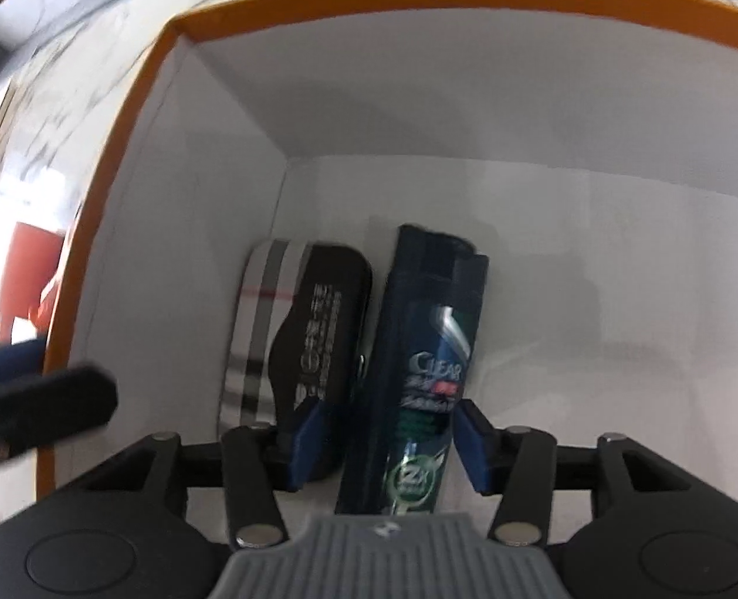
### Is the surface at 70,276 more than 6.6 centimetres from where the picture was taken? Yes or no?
yes

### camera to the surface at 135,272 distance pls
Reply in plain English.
From the look of it, the surface at 135,272 is 13.9 centimetres from the camera.

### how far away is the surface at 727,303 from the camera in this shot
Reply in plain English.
The range from the camera to the surface at 727,303 is 15.4 centimetres.

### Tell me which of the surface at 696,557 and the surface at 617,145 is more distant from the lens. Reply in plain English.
Of the surface at 696,557 and the surface at 617,145, the more distant from the viewpoint is the surface at 617,145.

